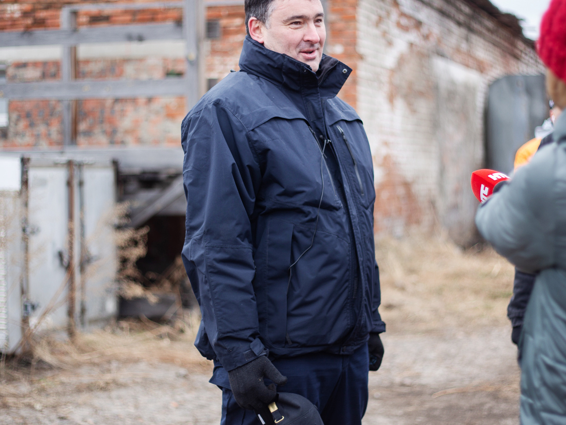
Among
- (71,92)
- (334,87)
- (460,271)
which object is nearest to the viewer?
(334,87)

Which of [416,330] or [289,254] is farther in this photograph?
[416,330]

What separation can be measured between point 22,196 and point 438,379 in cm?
317

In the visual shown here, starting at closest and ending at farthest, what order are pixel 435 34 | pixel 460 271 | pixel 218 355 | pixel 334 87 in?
pixel 218 355, pixel 334 87, pixel 460 271, pixel 435 34

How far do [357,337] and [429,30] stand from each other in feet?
26.9

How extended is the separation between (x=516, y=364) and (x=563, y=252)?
4021mm

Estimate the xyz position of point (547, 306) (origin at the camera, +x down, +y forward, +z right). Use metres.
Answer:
(0.18, 1.25, 0.51)

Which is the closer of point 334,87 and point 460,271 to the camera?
point 334,87

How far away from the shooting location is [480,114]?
37.0 ft

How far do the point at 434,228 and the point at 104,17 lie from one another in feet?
17.0

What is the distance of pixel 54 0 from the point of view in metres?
7.98

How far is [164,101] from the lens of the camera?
25.2ft

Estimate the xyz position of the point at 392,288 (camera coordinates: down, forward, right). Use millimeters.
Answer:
(801, 6890, 1154)

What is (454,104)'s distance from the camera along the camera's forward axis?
33.1ft

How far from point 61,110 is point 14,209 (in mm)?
3527

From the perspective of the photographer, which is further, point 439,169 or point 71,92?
point 439,169

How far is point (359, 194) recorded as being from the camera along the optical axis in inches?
80.6

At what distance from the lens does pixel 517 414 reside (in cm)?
380

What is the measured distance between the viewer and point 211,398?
4.22 metres

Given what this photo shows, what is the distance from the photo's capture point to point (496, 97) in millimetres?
10912

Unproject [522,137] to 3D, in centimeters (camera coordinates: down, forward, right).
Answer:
(-126, 1084, 402)

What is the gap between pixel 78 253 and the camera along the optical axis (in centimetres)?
528

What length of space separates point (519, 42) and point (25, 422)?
12787mm
